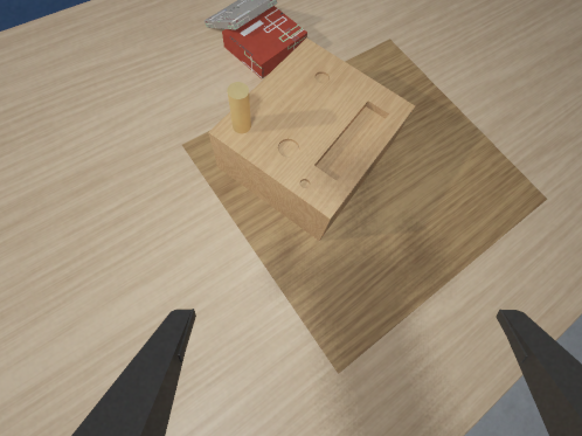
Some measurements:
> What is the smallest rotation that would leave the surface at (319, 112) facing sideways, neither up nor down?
~90 degrees.
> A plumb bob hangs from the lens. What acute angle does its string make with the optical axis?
~21 degrees.
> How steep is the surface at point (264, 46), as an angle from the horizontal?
~0 degrees.
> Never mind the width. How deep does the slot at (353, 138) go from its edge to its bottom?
~1 cm.
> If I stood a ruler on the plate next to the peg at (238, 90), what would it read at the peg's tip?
~6 cm.
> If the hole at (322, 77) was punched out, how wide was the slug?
~2 cm.
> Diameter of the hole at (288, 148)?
~2 cm.
